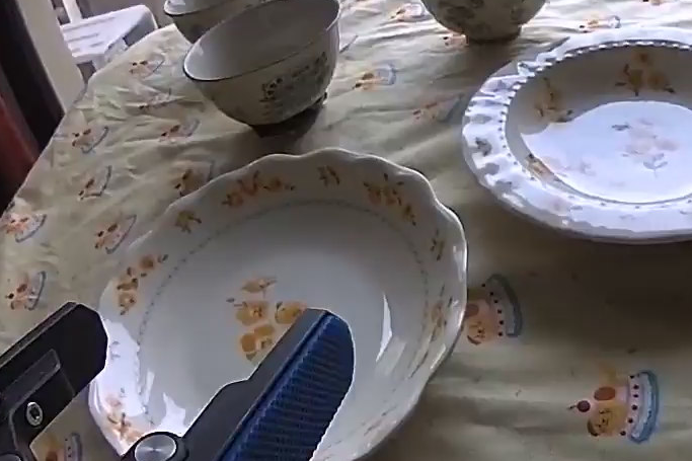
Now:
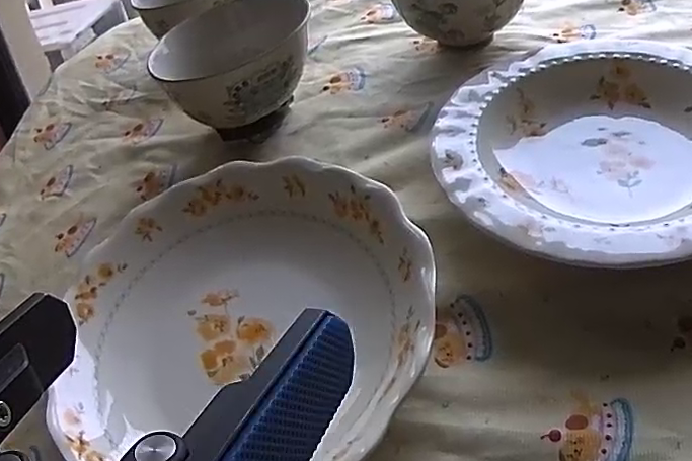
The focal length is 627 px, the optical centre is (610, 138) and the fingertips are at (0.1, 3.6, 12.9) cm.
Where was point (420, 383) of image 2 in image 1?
[452, 358]
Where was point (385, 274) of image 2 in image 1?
[418, 255]
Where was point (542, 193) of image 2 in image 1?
[569, 175]
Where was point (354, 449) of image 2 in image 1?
[387, 421]
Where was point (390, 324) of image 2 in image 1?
[423, 302]
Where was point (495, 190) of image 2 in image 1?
[524, 174]
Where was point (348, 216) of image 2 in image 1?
[381, 202]
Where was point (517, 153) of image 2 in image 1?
[545, 139]
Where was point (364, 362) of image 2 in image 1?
[398, 340]
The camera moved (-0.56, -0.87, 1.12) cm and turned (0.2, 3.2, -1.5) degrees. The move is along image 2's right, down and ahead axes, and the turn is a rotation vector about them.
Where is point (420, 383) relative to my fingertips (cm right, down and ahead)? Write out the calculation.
Same point in image 1: (452, 358)
Lens distortion: too large to triangulate
Depth: about 25.7 cm
Right of the camera: about -8.5 cm
Down from the camera: about 11.0 cm
Offset = (right, down, depth) - fingertips = (-8.5, 11.0, 25.7) - (0.1, 3.6, 12.9) = (-8.6, 7.4, 12.8) cm
Between the fingers? no
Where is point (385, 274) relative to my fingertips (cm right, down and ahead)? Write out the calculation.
Same point in image 1: (418, 255)
Lens distortion: too large to triangulate
Depth: about 28.5 cm
Right of the camera: about -10.9 cm
Down from the camera: about 6.5 cm
Offset = (right, down, depth) - fingertips = (-10.9, 6.5, 28.5) - (0.1, 3.6, 12.9) = (-11.0, 2.9, 15.6) cm
Between the fingers? no
